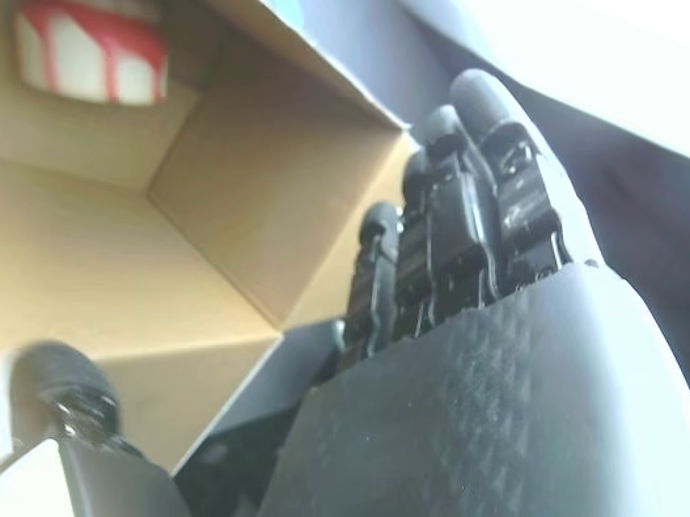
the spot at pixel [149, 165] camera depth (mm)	331
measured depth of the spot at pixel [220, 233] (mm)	298
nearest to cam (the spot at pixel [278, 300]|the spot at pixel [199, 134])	spot at pixel [278, 300]
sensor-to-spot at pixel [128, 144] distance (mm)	311
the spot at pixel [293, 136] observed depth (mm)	272
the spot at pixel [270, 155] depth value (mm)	281
